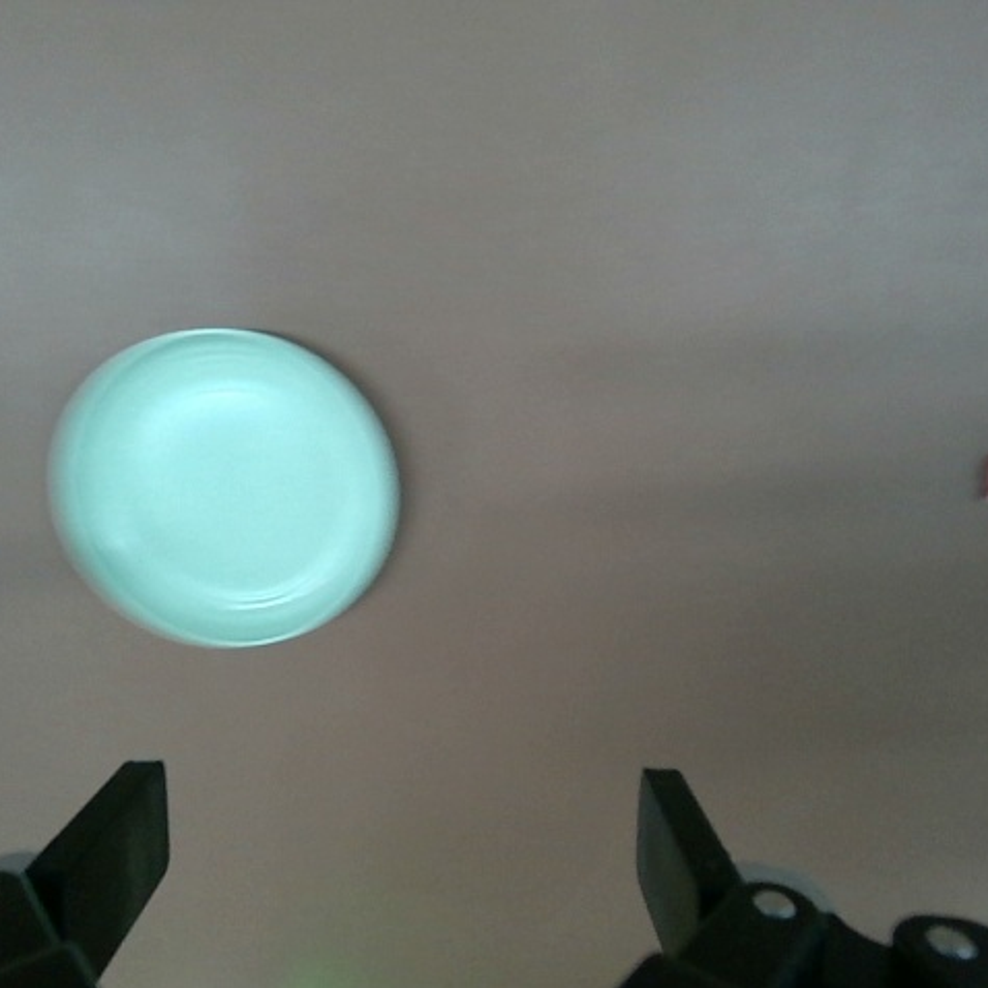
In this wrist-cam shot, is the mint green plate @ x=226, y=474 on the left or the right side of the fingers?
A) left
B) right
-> A)
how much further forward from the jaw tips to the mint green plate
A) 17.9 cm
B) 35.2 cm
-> B)
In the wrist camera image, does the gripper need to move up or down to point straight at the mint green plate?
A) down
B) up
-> B)
